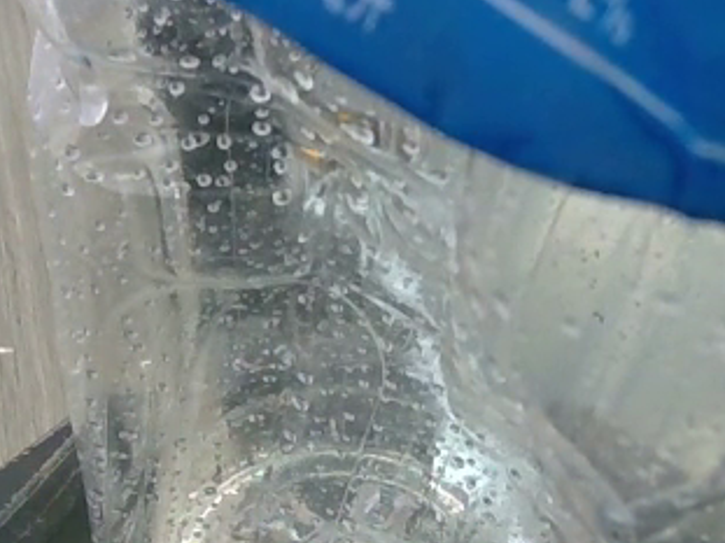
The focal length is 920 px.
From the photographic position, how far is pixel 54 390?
1.450 feet

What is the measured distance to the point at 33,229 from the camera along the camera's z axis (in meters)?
0.51

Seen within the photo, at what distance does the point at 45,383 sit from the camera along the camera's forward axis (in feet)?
1.46

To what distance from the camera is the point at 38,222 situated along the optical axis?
518 mm

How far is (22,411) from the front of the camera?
431mm

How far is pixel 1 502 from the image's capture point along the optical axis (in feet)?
0.32

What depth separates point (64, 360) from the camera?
0.45m
